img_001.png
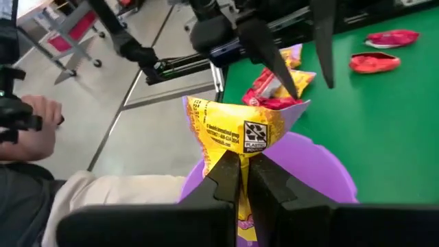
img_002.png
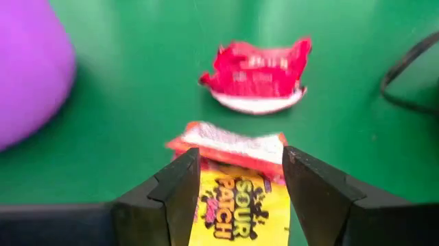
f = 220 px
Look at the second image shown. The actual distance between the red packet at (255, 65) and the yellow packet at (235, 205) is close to 10.8cm.
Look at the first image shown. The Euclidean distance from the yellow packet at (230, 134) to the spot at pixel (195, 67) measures 57.2cm.
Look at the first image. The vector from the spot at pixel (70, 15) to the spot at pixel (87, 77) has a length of 86.9cm.
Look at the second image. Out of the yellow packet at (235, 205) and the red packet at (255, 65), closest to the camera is the yellow packet.
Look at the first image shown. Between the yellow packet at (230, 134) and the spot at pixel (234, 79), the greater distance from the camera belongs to the spot at pixel (234, 79).
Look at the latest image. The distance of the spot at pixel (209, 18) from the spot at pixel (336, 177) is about 22.6cm.
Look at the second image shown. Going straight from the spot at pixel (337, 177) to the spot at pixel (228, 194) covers 8.5cm.
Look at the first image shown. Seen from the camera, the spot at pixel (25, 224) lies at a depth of 57.0cm.
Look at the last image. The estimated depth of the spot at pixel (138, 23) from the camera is 24.4cm.
